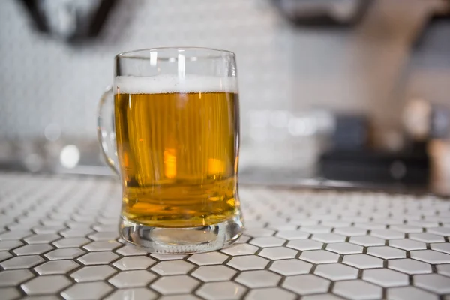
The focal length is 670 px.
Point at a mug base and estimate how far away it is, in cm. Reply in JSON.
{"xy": [181, 236], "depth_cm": 42.0}
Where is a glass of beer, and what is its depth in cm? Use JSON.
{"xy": [174, 148], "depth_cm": 43.4}
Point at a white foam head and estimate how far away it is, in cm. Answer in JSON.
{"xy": [174, 85], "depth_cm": 43.2}
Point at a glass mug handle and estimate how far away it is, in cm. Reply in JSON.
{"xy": [107, 129], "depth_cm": 49.1}
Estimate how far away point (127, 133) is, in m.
0.447
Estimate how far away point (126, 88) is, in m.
0.446
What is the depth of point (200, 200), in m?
0.433
